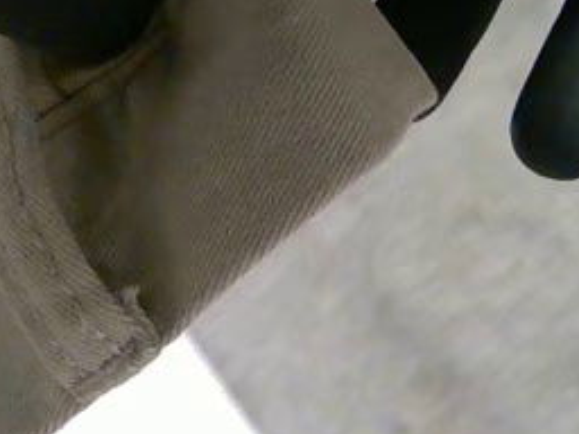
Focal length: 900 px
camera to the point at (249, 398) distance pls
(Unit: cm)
77.1cm, roughly.

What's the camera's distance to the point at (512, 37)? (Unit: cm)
The point at (512, 37) sits about 65.9cm away.

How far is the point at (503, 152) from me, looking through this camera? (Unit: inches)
About 26.5in.

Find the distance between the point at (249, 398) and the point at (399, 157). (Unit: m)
0.245m or so.

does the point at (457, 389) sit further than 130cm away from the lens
No

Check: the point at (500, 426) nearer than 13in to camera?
No

